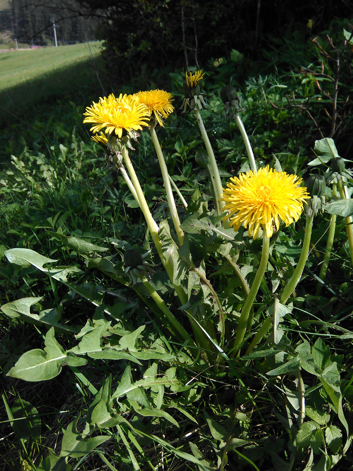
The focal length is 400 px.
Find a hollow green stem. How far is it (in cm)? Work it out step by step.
Location: (252, 295)
Endpoints: (233, 355), (268, 237)
Size in the image = sqrt((268 - 233)^2 + (355 - 237)^2) = 123 px
True size: about 6.8 cm
Distance = focal length * true size / size in the image = 400 * 6.8 / 123 = 22.1 cm
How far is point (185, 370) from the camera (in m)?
0.255
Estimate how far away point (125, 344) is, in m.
0.224
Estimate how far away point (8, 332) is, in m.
0.305
